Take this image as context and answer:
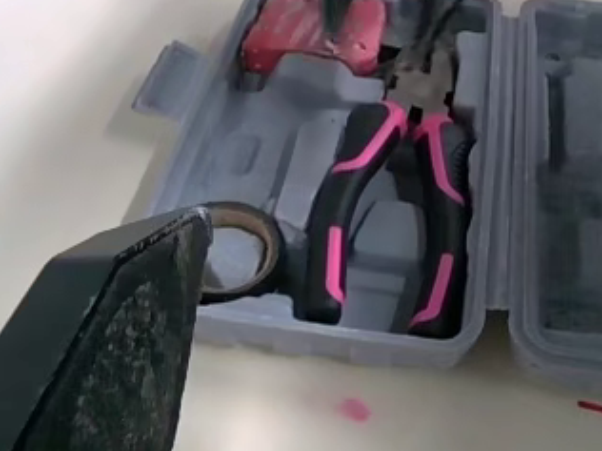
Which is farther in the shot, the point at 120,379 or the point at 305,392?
the point at 305,392

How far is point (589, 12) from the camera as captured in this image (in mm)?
321

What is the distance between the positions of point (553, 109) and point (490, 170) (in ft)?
0.17

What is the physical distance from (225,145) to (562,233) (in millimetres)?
129

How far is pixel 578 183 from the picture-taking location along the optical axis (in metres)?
0.27

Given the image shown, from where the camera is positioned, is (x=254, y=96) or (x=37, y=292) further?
(x=254, y=96)

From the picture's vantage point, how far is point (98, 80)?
332 mm

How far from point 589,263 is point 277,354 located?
0.353ft

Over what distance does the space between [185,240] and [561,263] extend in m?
0.18

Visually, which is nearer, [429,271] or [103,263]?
[103,263]

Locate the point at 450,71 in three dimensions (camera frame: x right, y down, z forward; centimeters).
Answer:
(6.3, -6.5, 30.6)

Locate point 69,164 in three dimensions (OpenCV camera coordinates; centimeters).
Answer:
(-8.8, -2.4, 30.1)

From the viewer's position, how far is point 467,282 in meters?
0.24

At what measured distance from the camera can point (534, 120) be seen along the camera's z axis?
27.7 cm

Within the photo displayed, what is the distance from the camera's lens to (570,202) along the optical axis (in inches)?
10.28

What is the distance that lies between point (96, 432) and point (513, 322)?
176mm

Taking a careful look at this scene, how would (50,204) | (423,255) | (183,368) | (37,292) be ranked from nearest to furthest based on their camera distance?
1. (37,292)
2. (183,368)
3. (423,255)
4. (50,204)

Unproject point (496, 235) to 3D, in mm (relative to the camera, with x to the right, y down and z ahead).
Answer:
(66, 3, 247)

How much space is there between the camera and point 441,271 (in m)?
0.24

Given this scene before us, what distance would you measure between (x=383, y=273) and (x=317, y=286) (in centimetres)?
2.4

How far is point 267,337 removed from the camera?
24.1 cm

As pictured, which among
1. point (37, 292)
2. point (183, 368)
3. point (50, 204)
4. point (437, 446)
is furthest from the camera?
point (50, 204)

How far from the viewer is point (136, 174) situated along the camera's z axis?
0.30 meters
